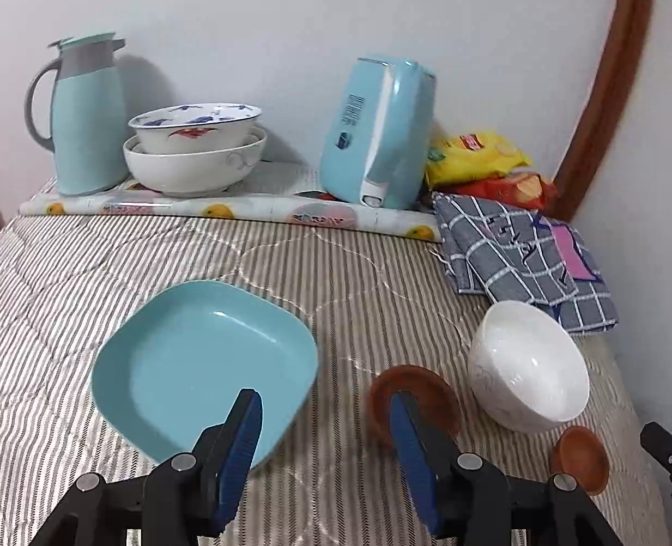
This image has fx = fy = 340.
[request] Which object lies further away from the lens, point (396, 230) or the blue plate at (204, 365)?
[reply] It would be point (396, 230).
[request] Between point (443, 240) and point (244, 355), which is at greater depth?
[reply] The farther one is point (443, 240).
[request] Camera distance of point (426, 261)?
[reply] Point (426, 261) sits about 0.39m away.
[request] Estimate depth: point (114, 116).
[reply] I'd estimate 0.36m.
